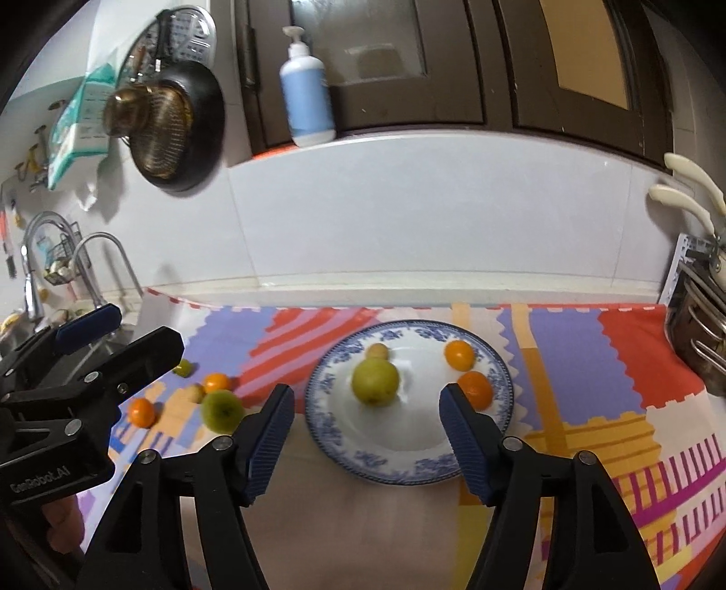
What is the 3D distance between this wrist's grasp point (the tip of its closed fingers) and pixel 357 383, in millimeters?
135

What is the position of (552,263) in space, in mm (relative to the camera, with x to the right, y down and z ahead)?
(262, -70, 329)

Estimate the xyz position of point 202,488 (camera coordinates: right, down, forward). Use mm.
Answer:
(-43, 46, 53)

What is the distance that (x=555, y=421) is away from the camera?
0.221m

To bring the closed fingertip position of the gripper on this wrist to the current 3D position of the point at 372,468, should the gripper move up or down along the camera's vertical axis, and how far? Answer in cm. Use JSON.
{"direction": "down", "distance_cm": 9.5}

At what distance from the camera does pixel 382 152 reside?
29.7cm

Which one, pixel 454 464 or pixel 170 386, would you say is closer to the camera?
pixel 454 464

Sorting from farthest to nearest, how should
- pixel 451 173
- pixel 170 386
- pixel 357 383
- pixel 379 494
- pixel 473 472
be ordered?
pixel 170 386 > pixel 451 173 > pixel 357 383 > pixel 379 494 > pixel 473 472

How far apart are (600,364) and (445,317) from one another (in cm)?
22.8

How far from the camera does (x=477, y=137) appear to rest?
0.262 meters

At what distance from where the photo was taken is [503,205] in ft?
0.997

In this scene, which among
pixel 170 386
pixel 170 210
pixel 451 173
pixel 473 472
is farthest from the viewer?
pixel 170 210

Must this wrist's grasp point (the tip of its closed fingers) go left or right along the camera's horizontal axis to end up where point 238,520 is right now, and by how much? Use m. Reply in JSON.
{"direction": "left", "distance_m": 0.031}

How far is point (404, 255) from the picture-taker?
0.374m

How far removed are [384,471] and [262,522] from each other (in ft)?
0.389

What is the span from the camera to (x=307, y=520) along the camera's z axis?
0.595ft

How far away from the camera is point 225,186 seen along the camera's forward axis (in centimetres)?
35.2

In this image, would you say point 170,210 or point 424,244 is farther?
point 170,210

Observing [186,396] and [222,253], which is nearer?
[186,396]

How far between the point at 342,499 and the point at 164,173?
486 millimetres

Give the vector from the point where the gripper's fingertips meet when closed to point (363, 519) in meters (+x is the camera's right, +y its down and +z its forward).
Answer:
(-0.004, 0.129, 0.051)

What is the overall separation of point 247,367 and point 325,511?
0.728 feet

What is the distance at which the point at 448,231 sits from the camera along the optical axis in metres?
0.341

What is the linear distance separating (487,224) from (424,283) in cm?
12.0

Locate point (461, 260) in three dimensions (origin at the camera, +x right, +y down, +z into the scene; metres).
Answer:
(0.128, -0.071, 0.360)

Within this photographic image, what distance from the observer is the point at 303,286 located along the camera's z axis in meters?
0.426

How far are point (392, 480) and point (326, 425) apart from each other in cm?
8.5
